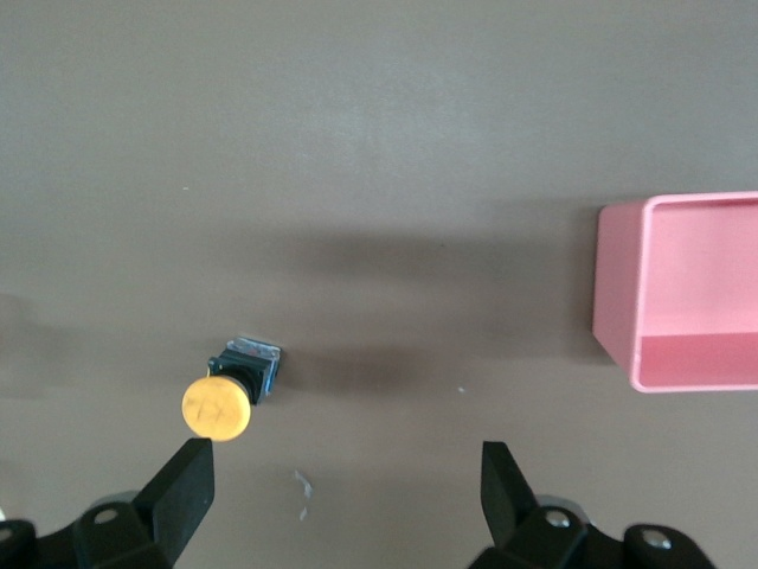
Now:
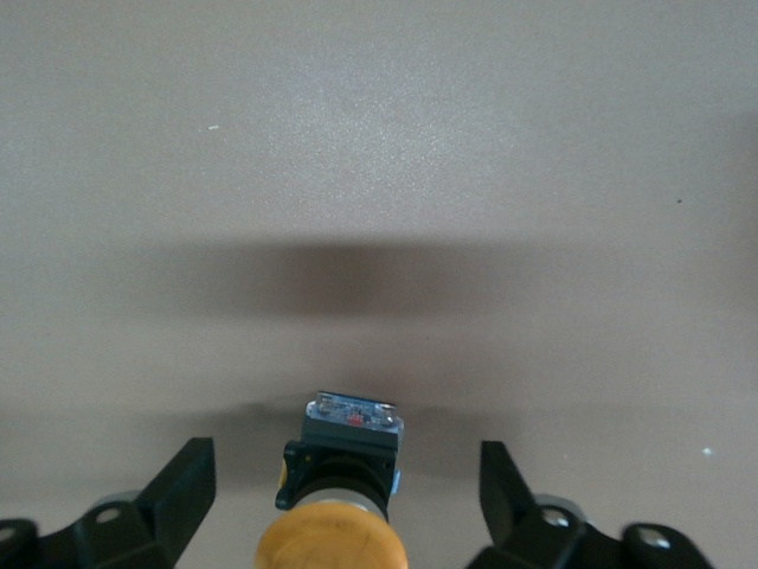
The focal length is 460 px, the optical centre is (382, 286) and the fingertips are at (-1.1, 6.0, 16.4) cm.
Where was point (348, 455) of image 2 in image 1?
[240, 367]
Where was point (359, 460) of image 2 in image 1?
[245, 369]
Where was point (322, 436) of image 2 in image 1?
[231, 358]
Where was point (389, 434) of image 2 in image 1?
[267, 360]
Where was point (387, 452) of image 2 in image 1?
[262, 368]
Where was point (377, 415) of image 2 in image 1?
[265, 351]
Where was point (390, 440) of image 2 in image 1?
[267, 363]
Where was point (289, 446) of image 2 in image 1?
[211, 359]
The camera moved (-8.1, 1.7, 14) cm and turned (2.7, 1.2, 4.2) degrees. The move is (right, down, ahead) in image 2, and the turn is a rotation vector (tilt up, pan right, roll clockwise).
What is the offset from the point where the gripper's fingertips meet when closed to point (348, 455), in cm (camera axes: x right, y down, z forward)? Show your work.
In image 1: (240, 367)
Lens distortion: small
Without the rotation = (240, 367) rotated by (-2.7, -1.2, -4.2) degrees = (235, 401)
Shift in x = 235 - 348 = -113 px
Pixels from centre = 235 - 382 = -147 px
Depth = (focal length × move right - pixels from centre × move ahead) / shift = (460 × (-8.1) - (-147) × 14) / (-113) = (-3726 - (-2058)) / (-113) = -1668 / (-113) = 14.8 cm
Right of the camera = (x - centre x) × depth / focal length = (348 - 382) × 14.8 / 460 = -1.1 cm
Down from the camera = (y - centre y) × depth / focal length = (455 - 286) × 14.8 / 460 = 5.4 cm
From the fingertips = (right, down, depth) - fingertips = (-1.1, 5.4, 14.8) - (-1.1, 6.0, 16.4) = (0.0, -0.6, -1.6) cm
Between the fingers? yes
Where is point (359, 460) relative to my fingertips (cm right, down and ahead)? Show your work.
In image 1: (245, 369)
Lens distortion: small
Without the rotation = (245, 369) rotated by (-2.7, -1.2, -4.2) degrees = (240, 403)
Shift in x = 240 - 359 = -119 px
Pixels from centre = 240 - 382 = -142 px
Depth = (focal length × move right - pixels from centre × move ahead) / shift = (460 × (-8.1) - (-142) × 14) / (-119) = (-3726 - (-1988)) / (-119) = -1738 / (-119) = 14.6 cm
Right of the camera = (x - centre x) × depth / focal length = (359 - 382) × 14.6 / 460 = -0.7 cm
Down from the camera = (y - centre y) × depth / focal length = (460 - 286) × 14.6 / 460 = 5.5 cm
From the fingertips = (right, down, depth) - fingertips = (-0.7, 5.5, 14.6) - (-1.1, 6.0, 16.4) = (0.4, -0.5, -1.8) cm
Between the fingers? yes
